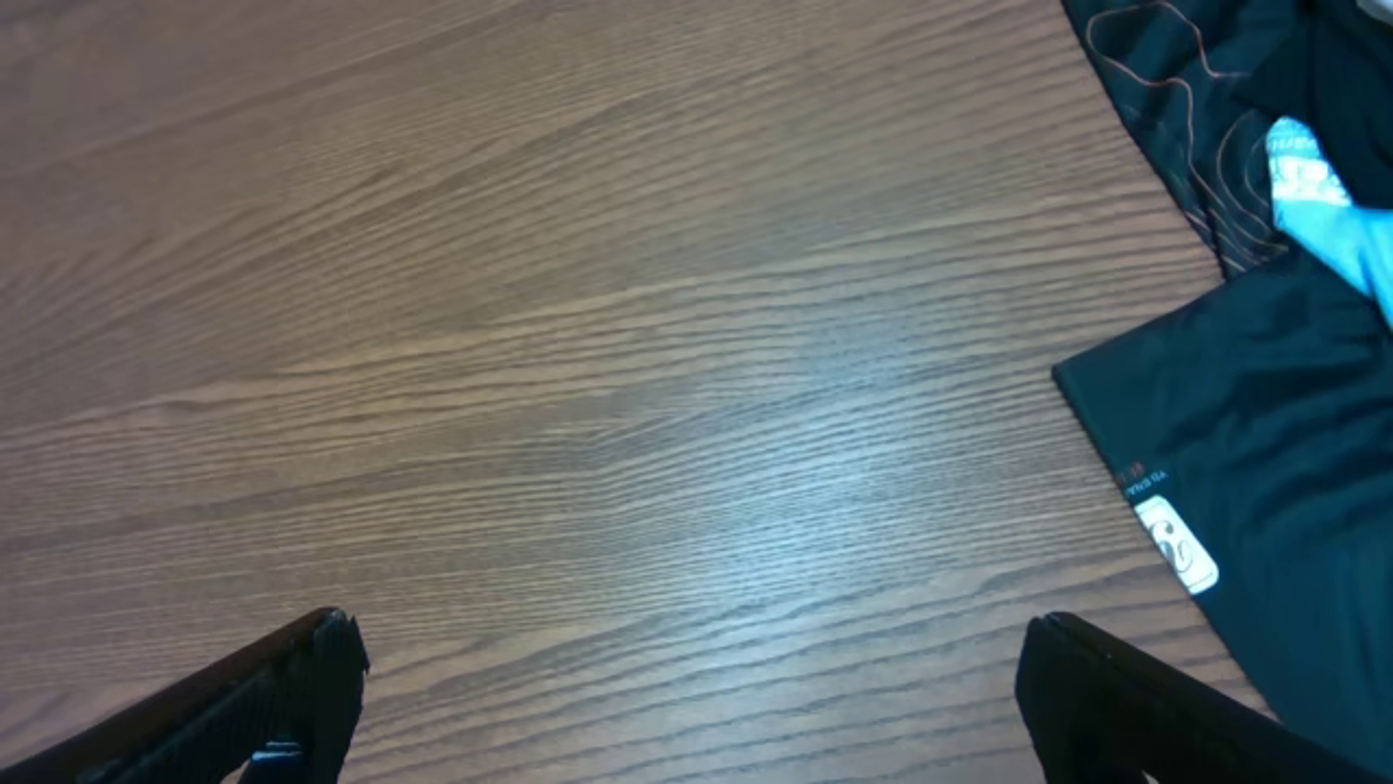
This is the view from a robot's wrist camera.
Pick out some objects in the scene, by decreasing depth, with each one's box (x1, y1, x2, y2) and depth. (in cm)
dark patterned cloth: [1064, 0, 1299, 277]; 32.5 cm
light blue cloth: [1267, 118, 1393, 324]; 29.0 cm
dark green cloth: [1056, 253, 1393, 775]; 27.6 cm

